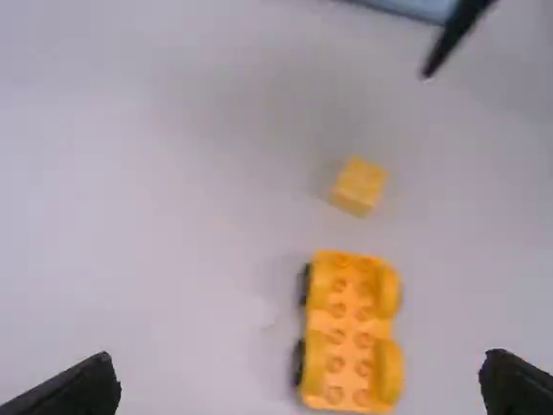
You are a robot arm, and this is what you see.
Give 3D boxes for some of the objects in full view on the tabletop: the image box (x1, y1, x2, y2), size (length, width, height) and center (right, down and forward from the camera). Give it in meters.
orange toy car: [294, 251, 403, 414], [0.092, 0.057, 0.032], [0.042, 0.073, 0.222] m
yellow cube: [330, 156, 387, 216], [0.039, 0.033, 0.019], [0.062, -0.013, 0.287] m

